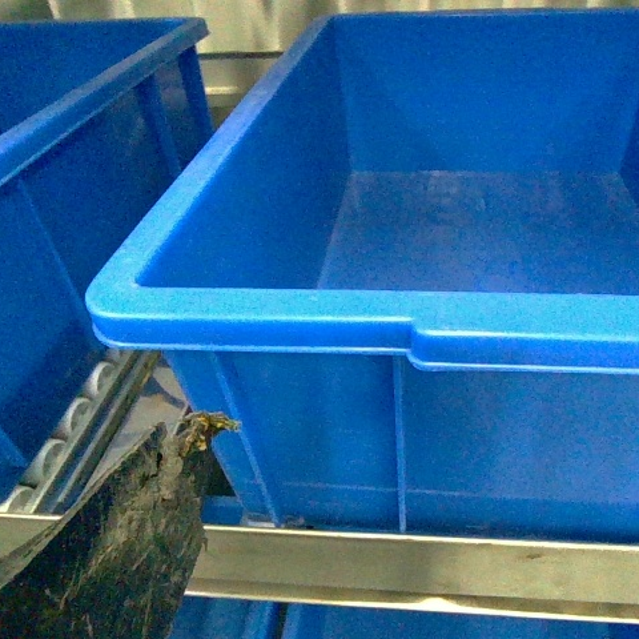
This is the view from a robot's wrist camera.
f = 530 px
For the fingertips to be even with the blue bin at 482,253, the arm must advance 40 cm.
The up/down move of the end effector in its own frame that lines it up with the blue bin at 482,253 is 12 cm down.
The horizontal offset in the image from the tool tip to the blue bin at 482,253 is 7 cm to the right.
